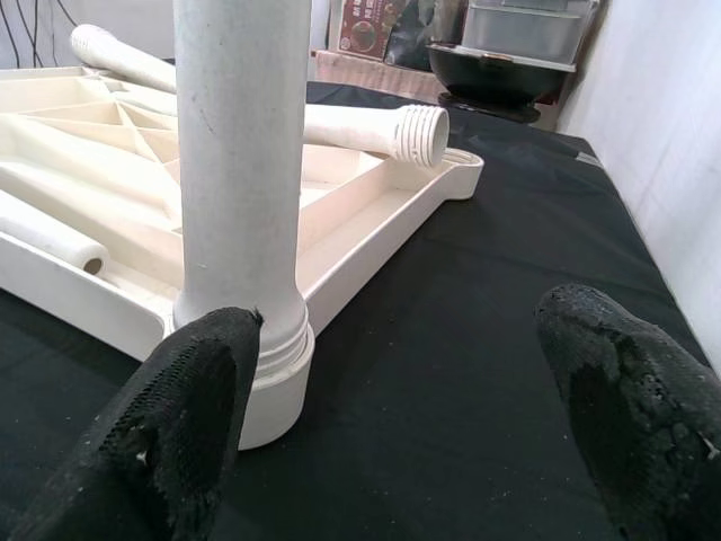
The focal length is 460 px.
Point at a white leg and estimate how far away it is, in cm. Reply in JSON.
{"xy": [241, 51], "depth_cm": 11.3}
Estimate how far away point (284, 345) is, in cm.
16.0
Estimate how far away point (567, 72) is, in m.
1.05
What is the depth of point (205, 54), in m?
0.11
